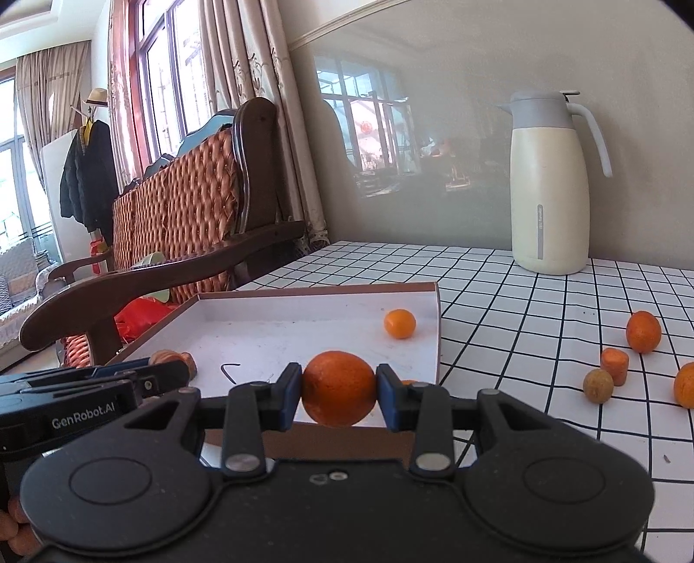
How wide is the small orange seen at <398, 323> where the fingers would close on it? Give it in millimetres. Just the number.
33
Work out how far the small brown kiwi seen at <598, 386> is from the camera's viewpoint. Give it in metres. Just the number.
0.178
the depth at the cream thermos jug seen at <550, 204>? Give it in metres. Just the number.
0.367
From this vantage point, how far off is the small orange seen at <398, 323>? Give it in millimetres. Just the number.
322
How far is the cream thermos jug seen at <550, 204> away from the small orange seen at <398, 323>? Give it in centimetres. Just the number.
28.2
